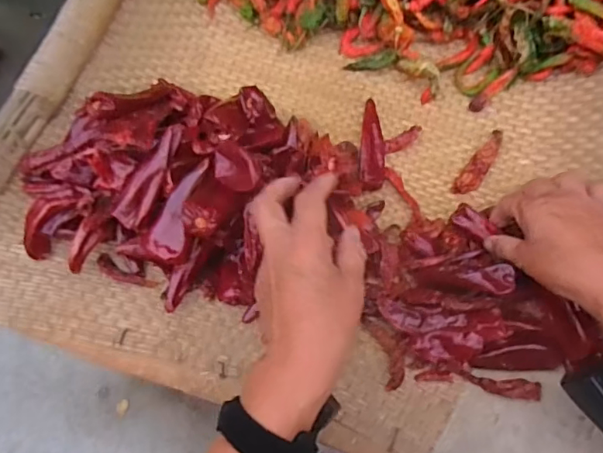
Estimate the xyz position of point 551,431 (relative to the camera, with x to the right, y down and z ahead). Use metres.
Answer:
(0.206, 0.169, 0.431)

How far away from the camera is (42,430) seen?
1145 mm

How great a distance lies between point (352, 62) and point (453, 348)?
0.327m

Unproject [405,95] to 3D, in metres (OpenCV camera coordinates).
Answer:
(0.114, -0.143, 0.571)

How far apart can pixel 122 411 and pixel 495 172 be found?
39.57 inches

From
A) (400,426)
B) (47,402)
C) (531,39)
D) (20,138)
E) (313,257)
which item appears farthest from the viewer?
(47,402)

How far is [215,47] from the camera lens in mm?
591

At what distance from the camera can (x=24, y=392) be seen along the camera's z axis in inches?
45.25

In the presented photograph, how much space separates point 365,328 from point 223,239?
151 mm

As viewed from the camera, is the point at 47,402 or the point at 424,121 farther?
the point at 47,402

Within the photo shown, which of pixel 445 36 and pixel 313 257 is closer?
pixel 313 257

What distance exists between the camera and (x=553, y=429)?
0.432 meters

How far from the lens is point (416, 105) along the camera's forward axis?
56.7 centimetres

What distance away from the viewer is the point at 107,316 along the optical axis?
0.453 m

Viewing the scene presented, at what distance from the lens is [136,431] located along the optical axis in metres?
1.199

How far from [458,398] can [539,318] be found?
9.9cm

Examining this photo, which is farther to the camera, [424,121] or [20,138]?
[424,121]

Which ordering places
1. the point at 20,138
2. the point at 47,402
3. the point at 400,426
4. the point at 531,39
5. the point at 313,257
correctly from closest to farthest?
1. the point at 313,257
2. the point at 400,426
3. the point at 20,138
4. the point at 531,39
5. the point at 47,402

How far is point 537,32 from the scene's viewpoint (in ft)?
1.765

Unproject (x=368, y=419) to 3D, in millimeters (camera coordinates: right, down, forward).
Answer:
(56, 161, 436)

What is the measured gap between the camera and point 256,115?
0.483 metres

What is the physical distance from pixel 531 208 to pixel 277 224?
8.31 inches

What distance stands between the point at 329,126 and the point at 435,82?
0.391ft
